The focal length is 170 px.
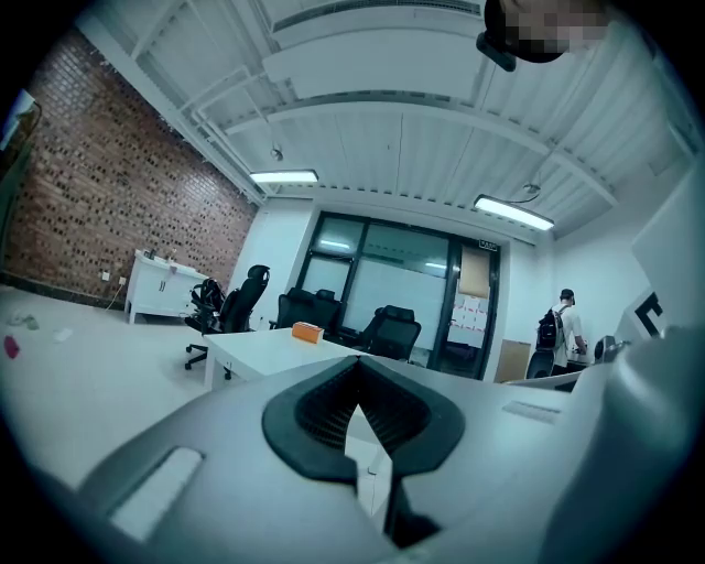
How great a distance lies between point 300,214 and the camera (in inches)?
111.28

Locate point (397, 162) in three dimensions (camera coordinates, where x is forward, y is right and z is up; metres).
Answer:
(1.867, 0.547, 1.474)

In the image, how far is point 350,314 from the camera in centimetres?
264.2

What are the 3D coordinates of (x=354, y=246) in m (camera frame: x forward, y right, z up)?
(2.890, -0.010, 0.531)

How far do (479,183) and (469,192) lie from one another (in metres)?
0.219

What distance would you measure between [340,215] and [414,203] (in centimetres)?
136.2

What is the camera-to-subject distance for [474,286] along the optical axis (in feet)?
7.880

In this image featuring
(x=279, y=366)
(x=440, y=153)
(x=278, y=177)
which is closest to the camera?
(x=279, y=366)

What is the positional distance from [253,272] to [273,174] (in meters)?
1.541

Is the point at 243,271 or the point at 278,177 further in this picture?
the point at 243,271

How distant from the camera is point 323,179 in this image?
2530 millimetres

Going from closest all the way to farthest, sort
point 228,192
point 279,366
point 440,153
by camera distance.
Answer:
point 279,366
point 440,153
point 228,192

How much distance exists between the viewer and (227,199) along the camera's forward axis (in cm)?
229.5

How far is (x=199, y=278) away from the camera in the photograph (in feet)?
5.442

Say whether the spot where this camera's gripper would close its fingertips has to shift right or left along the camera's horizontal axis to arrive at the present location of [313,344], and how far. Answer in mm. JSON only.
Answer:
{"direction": "left", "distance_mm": 217}

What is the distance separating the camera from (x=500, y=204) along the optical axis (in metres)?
1.394

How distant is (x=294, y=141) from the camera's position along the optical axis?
5.941ft

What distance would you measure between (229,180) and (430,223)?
3.502 m

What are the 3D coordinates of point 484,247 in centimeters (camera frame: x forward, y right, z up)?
(224.9, 207.4, 46.4)

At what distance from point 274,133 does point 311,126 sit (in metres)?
0.581

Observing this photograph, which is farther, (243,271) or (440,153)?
(243,271)

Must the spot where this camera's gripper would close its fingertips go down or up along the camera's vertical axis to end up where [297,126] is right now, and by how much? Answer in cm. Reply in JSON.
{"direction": "up", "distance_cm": 190.0}

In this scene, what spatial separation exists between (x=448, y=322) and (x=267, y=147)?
12.715ft

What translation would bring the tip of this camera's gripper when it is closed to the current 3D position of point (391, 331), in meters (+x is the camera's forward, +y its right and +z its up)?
(1.571, 0.381, -0.527)

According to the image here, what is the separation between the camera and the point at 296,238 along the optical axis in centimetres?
271.6

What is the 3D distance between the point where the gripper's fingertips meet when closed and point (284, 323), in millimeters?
1942

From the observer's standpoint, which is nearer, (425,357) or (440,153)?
(440,153)
